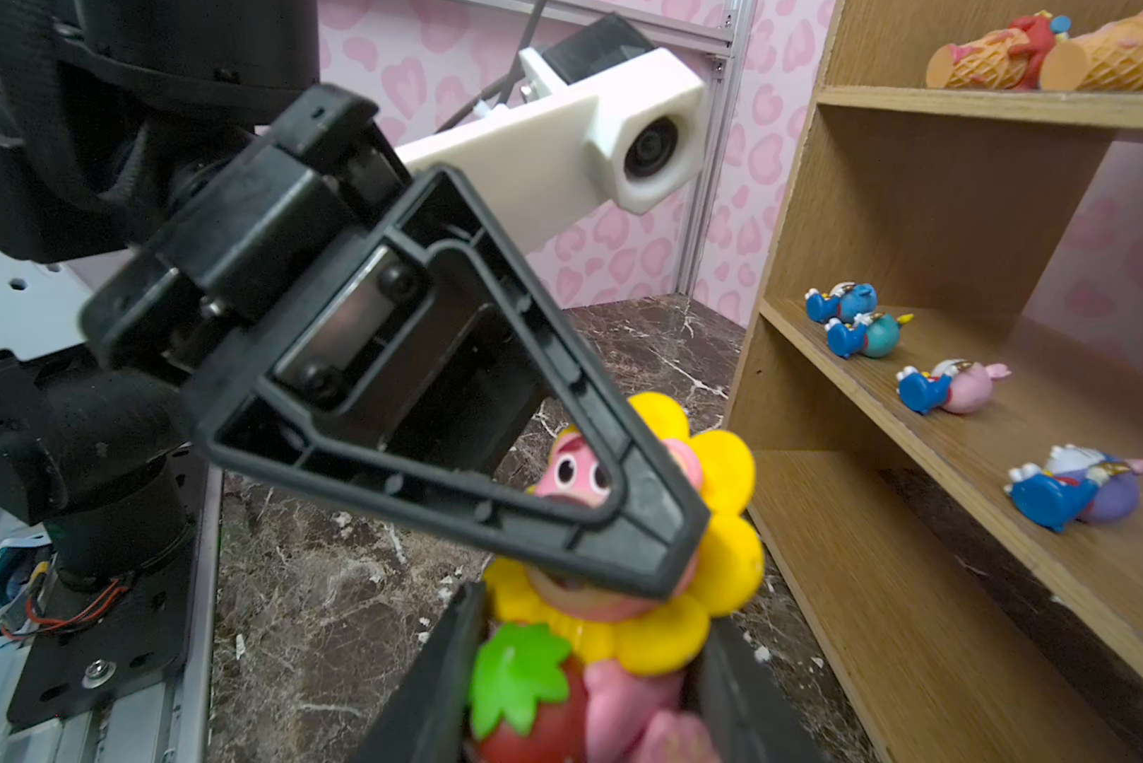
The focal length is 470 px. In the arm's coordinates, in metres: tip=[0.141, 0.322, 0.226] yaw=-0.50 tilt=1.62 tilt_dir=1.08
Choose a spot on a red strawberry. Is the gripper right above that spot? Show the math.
Red strawberry: at (531, 715)
Where the gripper would land: (584, 611)
Error right in the image ~ -0.008 m
Error up in the image ~ -0.026 m
Image right, in the arm's axes = (cos(yaw), sin(yaw)) = (cos(-0.50), sin(-0.50)) = (0.878, -0.479)
Image up, in the arm's axes = (-sin(yaw), cos(yaw)) = (0.479, 0.878)
Move = error right * image right + error up * image up = -0.008 * (0.878, -0.479) + (-0.026) * (0.479, 0.878) = (-0.019, -0.019) m
Target = tip + move = (0.141, 0.322) + (-0.019, -0.019) = (0.122, 0.303) m
Length of the move = sqrt((-0.019)**2 + (-0.019)**2) = 0.027 m
Lined up (within 0.02 m)? 0.027 >= 0.02, so no
